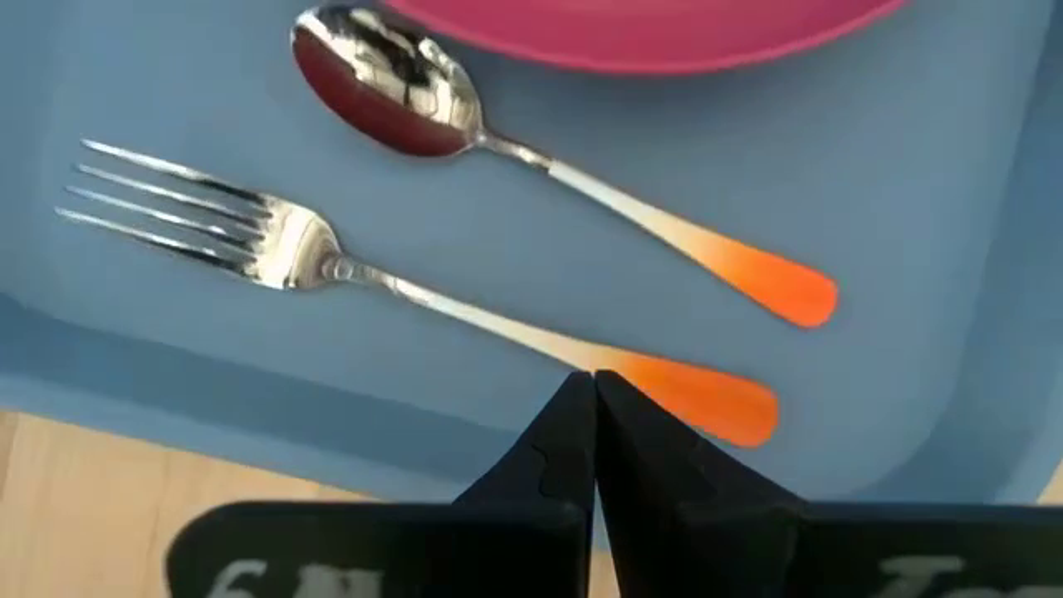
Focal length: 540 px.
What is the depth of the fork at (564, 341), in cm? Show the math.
True size ≈ 19.3 cm
Endpoints: (196, 216), (778, 415)
Size in pixels = √((778 − 196)² + (415 − 216)²) = 615 px
Distance = focal length × true size ÷ size in pixels = 540 × 19.3 ÷ 615 = 16.9 cm
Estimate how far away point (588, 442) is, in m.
0.074
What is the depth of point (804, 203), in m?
0.173
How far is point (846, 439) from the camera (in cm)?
17.4
